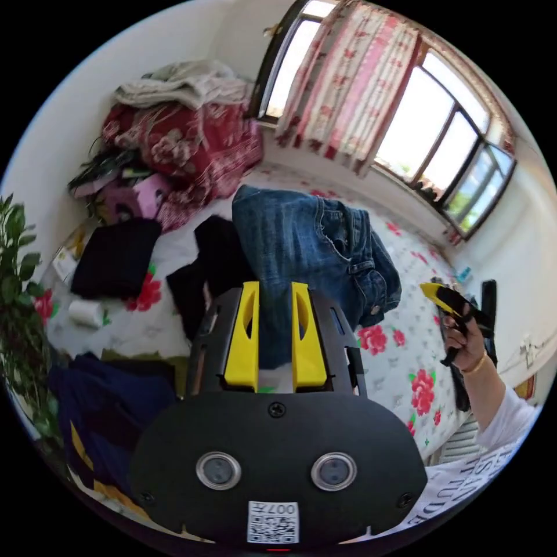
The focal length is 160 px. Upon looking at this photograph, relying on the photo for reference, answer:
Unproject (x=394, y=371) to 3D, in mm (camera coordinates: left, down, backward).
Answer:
(-428, 328, -468)

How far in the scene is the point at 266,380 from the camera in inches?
14.51

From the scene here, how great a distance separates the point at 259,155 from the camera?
3.892 ft

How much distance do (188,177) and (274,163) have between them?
110.1 cm

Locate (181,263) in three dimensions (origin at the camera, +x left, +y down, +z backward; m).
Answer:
(0.336, -0.069, -0.495)

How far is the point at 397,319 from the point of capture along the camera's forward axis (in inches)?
24.56

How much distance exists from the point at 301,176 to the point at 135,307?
1548 mm

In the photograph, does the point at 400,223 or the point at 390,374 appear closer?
the point at 390,374

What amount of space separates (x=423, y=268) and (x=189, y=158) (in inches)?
66.33

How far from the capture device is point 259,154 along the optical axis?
3.852ft

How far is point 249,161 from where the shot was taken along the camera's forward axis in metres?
1.073

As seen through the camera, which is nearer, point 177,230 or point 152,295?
point 152,295

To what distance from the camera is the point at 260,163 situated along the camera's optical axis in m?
1.254

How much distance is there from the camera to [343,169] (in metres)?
1.253

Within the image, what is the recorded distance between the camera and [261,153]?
1196 mm

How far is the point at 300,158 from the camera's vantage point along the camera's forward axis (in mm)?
1232

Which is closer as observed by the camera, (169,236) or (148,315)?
(148,315)

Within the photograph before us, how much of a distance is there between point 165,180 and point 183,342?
0.636 m

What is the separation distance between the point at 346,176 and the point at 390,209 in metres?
0.665

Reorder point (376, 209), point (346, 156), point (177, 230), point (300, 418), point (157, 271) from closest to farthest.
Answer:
point (300, 418) → point (157, 271) → point (177, 230) → point (346, 156) → point (376, 209)

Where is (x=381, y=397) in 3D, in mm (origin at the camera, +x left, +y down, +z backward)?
(-340, 380, -401)

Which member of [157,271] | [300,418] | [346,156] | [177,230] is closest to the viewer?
[300,418]

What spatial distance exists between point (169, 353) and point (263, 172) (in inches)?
54.32
